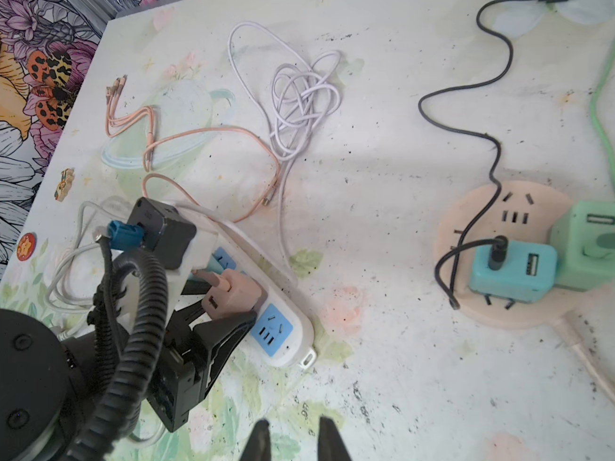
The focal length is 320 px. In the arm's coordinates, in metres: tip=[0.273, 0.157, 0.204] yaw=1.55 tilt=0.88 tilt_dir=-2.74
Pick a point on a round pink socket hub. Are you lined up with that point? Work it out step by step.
Round pink socket hub: pixel (481, 221)
Going straight down, the gripper lands at: (393, 389)
Error right in the picture ≈ 0.081 m
Error up in the picture ≈ 0.115 m
Picture right, in the arm's axes = (cos(yaw), sin(yaw)) = (cos(1.55), sin(1.55)) = (0.021, 1.000)
Picture up, in the arm's axes = (-sin(yaw), cos(yaw)) = (-1.000, 0.021)
Move = error right × picture right + error up × picture up = 0.081 × (0.021, 1.000) + 0.115 × (-1.000, 0.021) = (-0.113, 0.083) m
Goal = tip + move = (0.273, 0.157) + (-0.113, 0.083) = (0.160, 0.240) m
Distance to move = √((-0.113)² + 0.083²) = 0.140 m
Lined up (within 0.02 m)? 0.140 ≥ 0.02, so no
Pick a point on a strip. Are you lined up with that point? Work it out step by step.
Strip: pixel (289, 342)
Going straight down, the gripper lands at: (393, 389)
Error right in the picture ≈ -0.082 m
Error up in the picture ≈ 0.036 m
Picture right, in the arm's axes = (cos(yaw), sin(yaw)) = (cos(1.55), sin(1.55)) = (0.021, 1.000)
Picture up, in the arm's axes = (-sin(yaw), cos(yaw)) = (-1.000, 0.021)
Move = error right × picture right + error up × picture up = -0.082 × (0.021, 1.000) + 0.036 × (-1.000, 0.021) = (-0.038, -0.081) m
Goal = tip + move = (0.273, 0.157) + (-0.038, -0.081) = (0.235, 0.076) m
Distance to move = √((-0.038)² + (-0.081)²) = 0.089 m
Lined up (within 0.02 m)? 0.089 ≥ 0.02, so no
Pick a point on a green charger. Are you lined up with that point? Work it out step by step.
Green charger: pixel (592, 245)
Going straight down, the gripper lands at: (393, 389)
Error right in the picture ≈ 0.122 m
Error up in the picture ≈ 0.076 m
Picture right, in the arm's axes = (cos(yaw), sin(yaw)) = (cos(1.55), sin(1.55)) = (0.021, 1.000)
Picture up, in the arm's axes = (-sin(yaw), cos(yaw)) = (-1.000, 0.021)
Move = error right × picture right + error up × picture up = 0.122 × (0.021, 1.000) + 0.076 × (-1.000, 0.021) = (-0.073, 0.124) m
Goal = tip + move = (0.273, 0.157) + (-0.073, 0.124) = (0.200, 0.281) m
Distance to move = √((-0.073)² + 0.124²) = 0.144 m
Lined up (within 0.02 m)? 0.144 ≥ 0.02, so no
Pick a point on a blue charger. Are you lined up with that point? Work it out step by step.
Blue charger: pixel (514, 269)
Going straight down, the gripper lands at: (393, 389)
Error right in the picture ≈ 0.087 m
Error up in the picture ≈ 0.068 m
Picture right, in the arm's axes = (cos(yaw), sin(yaw)) = (cos(1.55), sin(1.55)) = (0.021, 1.000)
Picture up, in the arm's axes = (-sin(yaw), cos(yaw)) = (-1.000, 0.021)
Move = error right × picture right + error up × picture up = 0.087 × (0.021, 1.000) + 0.068 × (-1.000, 0.021) = (-0.066, 0.088) m
Goal = tip + move = (0.273, 0.157) + (-0.066, 0.088) = (0.207, 0.245) m
Distance to move = √((-0.066)² + 0.088²) = 0.110 m
Lined up (within 0.02 m)? 0.110 ≥ 0.02, so no
